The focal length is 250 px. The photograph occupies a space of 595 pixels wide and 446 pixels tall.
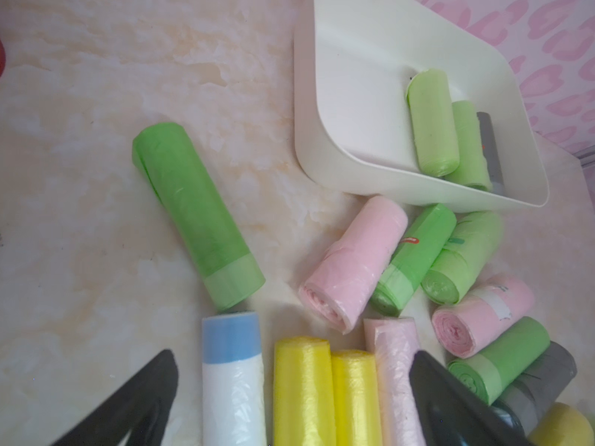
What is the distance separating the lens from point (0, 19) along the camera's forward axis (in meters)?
0.21

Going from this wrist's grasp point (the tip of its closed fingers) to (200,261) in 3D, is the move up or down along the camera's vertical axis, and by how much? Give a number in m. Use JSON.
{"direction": "up", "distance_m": 0.023}

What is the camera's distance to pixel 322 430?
0.18 meters

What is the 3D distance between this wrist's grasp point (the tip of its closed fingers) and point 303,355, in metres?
0.11

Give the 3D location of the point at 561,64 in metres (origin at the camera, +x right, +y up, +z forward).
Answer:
(0.489, 0.274, 0.469)

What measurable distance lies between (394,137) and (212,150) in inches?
10.14

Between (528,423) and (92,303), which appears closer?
(92,303)

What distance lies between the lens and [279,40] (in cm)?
32.9

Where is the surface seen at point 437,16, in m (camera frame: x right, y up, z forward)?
(0.196, 0.270, 0.351)

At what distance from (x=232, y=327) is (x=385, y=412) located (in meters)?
0.15

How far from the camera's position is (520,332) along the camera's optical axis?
30.8cm

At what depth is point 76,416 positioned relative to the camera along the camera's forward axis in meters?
0.16

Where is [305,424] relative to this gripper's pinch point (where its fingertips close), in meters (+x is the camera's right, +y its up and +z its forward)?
(0.007, -0.085, 0.084)

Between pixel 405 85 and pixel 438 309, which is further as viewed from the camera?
pixel 405 85

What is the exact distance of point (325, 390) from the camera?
19.0 cm

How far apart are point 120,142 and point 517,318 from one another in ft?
1.52

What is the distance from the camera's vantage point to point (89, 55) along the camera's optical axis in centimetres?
22.7

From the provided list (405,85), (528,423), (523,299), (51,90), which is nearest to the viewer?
(51,90)

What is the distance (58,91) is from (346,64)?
33.5 centimetres

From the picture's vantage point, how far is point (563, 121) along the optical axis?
57.5 cm

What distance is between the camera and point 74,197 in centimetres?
19.5

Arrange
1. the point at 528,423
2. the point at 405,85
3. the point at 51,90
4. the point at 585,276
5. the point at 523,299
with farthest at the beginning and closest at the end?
the point at 585,276
the point at 405,85
the point at 523,299
the point at 528,423
the point at 51,90

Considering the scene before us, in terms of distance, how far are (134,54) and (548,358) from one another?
0.58 m

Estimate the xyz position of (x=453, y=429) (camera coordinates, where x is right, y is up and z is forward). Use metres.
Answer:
(0.045, -0.055, 0.073)

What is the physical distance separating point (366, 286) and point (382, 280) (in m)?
0.03

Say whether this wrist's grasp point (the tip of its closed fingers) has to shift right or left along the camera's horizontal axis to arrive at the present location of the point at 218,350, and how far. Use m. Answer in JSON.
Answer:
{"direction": "left", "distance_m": 0.054}

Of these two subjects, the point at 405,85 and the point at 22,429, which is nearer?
the point at 22,429
